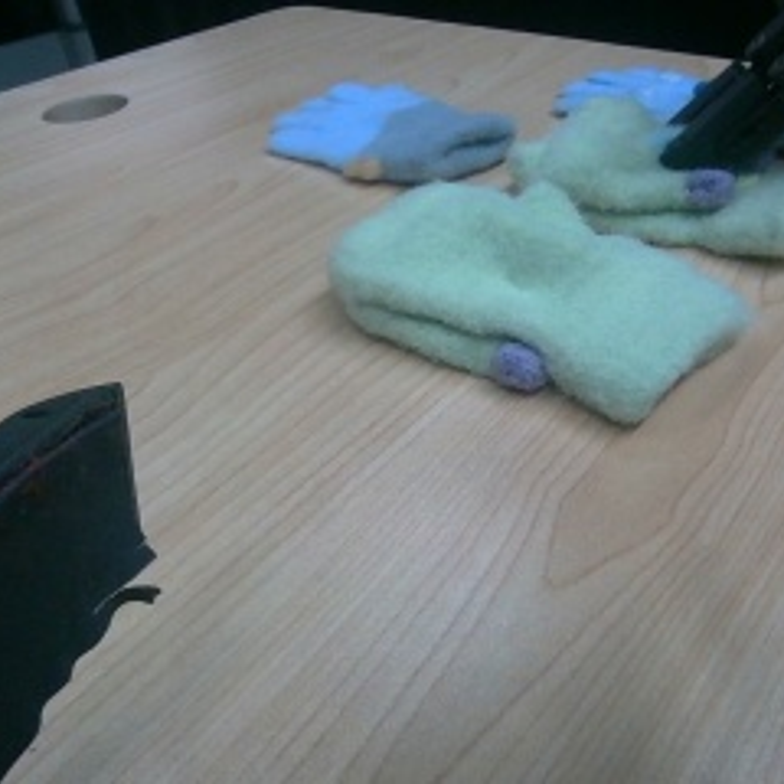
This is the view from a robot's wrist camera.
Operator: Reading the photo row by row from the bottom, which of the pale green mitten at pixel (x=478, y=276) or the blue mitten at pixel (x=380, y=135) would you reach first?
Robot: The pale green mitten.
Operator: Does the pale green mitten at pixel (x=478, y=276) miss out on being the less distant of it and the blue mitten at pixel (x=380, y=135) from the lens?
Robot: No.
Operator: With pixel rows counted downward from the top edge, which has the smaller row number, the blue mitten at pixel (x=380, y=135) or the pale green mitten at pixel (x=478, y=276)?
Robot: The blue mitten.
